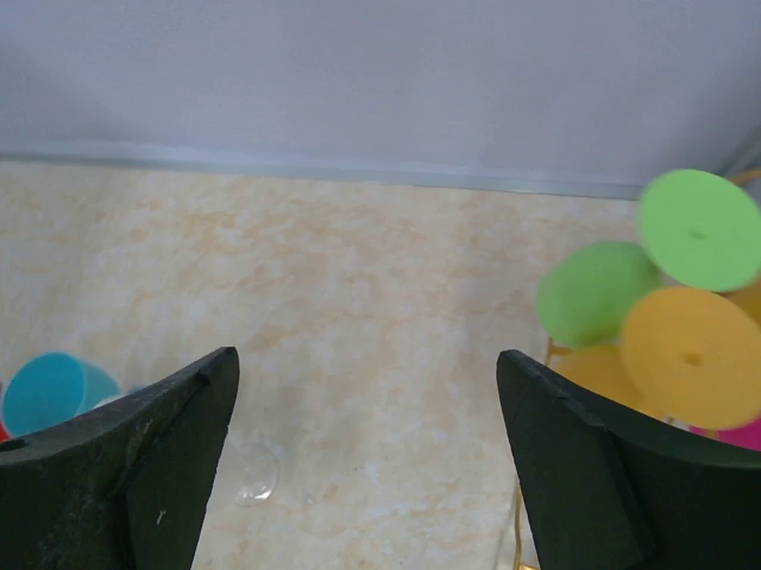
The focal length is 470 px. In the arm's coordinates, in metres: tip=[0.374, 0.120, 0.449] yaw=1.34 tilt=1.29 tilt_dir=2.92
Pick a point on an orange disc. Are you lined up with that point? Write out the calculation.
Orange disc: pixel (691, 347)
Where the gripper would land if lowered straight down: (393, 457)
Error right in the picture ≈ 0.163 m
Error up in the picture ≈ 0.028 m
Picture right, in the arm's axes = (cos(yaw), sin(yaw)) = (cos(1.34), sin(1.34)) = (0.229, 0.973)
Picture up, in the arm's axes = (-sin(yaw), cos(yaw)) = (-0.973, 0.229)
Move = error right × picture right + error up × picture up = 0.163 × (0.229, 0.973) + 0.028 × (-0.973, 0.229) = (0.010, 0.165) m
New position = tip + move = (0.374, 0.120) + (0.010, 0.165) = (0.384, 0.285) m
Distance to move = √(0.010² + 0.165²) = 0.165 m
Lined up (within 0.02 m)? 0.165 ≥ 0.02, so no
